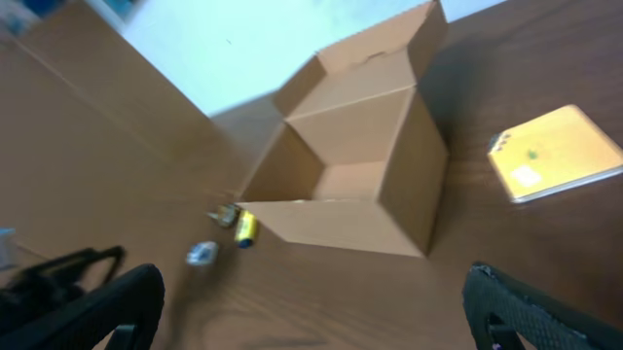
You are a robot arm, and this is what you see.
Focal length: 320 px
Is the yellow spiral notepad in the direction the gripper goes when it moves left in the camera image?
No
If the gripper moved a little to the left in this view, would it get closer to the yellow spiral notepad?
No
